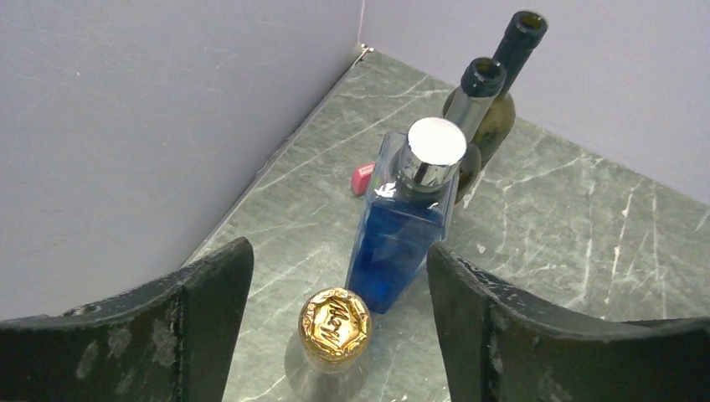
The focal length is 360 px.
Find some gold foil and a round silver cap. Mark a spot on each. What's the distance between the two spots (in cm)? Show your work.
Gold foil: pixel (326, 345), depth ≈ 19.3 cm
Round silver cap: pixel (432, 151), depth ≈ 19.5 cm
Difference across the image ≈ 11.9 cm
Depth difference = 19.5 − 19.3 = 0.2 cm
Straight-line distance = √(difference across the image² + depth difference²) = √(11.9² + 0.2²) = 11.9 cm
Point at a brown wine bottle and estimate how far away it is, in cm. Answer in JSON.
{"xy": [526, 29], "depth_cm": 28.1}
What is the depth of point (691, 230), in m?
0.550
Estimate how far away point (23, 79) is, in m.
0.225
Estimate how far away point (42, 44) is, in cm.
22.4
